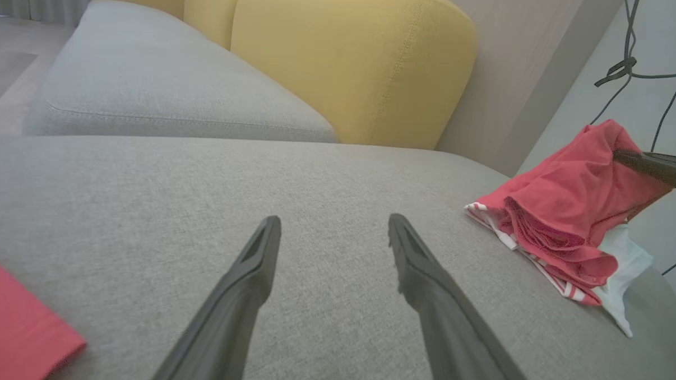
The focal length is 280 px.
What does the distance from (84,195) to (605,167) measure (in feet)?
1.503

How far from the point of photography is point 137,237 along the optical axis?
0.510 ft

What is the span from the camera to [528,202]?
278mm

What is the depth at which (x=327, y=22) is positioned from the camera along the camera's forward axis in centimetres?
69.7

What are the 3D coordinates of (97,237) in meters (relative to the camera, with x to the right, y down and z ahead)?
(-0.135, 0.027, 0.147)

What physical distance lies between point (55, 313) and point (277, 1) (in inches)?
41.62

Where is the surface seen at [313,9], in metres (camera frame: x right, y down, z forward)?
(-0.071, -0.513, 0.748)

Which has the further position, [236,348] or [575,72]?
[575,72]

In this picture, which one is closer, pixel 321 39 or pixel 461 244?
pixel 461 244

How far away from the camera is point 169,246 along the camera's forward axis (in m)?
0.157

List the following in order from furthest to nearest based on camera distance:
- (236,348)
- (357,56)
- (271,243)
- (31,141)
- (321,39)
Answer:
(321,39), (357,56), (31,141), (271,243), (236,348)

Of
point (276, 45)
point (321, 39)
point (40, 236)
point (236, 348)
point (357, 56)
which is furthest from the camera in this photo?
point (276, 45)

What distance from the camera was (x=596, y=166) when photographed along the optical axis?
27.7 cm

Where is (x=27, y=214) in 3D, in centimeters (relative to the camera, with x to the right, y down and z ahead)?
(-18.0, 1.5, 14.6)

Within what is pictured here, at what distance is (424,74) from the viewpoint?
0.597m

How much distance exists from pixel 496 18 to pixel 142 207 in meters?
0.831

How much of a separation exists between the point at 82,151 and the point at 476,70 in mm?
794

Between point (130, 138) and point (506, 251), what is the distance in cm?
38.1

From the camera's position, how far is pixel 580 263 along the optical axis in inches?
10.33

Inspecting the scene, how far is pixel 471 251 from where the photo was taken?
0.251 m

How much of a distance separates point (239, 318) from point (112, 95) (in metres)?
0.483

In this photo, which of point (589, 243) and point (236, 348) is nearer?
point (236, 348)

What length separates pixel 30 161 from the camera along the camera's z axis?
18.5 cm
